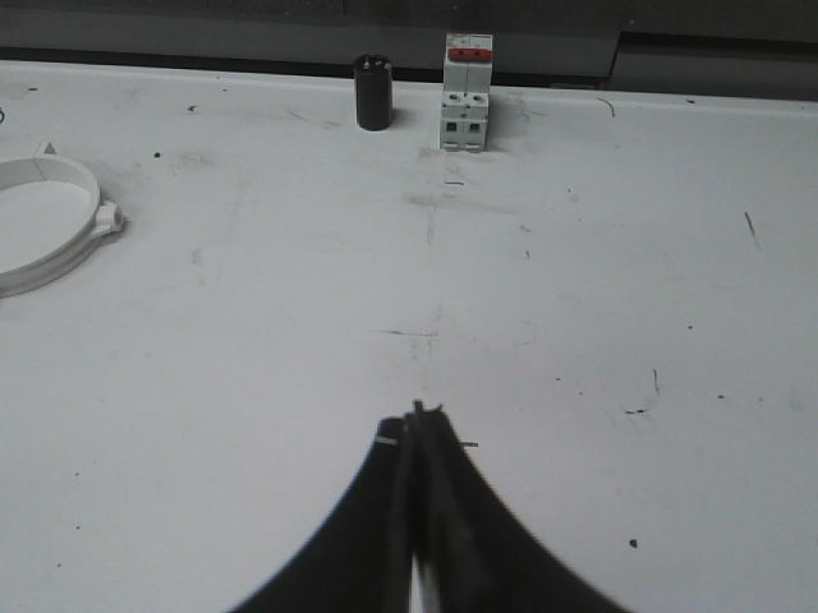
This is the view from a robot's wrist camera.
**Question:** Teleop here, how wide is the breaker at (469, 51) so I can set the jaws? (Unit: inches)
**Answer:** About 1.4 in.

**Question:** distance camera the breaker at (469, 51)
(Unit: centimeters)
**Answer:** About 47.4 cm.

